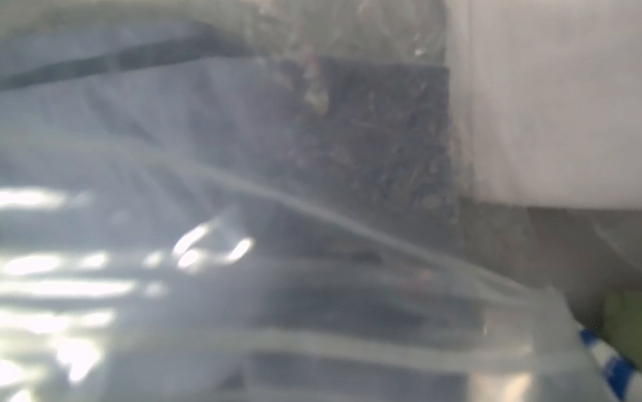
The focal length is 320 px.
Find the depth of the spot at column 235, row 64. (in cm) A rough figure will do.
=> Roughly 10 cm from the viewpoint.
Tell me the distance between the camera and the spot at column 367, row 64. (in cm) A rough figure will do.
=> Roughly 8 cm from the viewpoint.
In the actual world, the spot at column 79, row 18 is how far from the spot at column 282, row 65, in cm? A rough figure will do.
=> It's about 7 cm.
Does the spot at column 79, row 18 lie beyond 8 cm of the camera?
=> yes
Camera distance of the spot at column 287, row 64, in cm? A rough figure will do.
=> It's 9 cm away.
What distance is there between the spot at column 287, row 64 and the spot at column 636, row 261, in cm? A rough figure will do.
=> 10 cm or so.
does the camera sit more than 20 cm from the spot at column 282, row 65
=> no
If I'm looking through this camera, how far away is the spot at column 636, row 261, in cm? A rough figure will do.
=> It's roughly 6 cm from the lens.
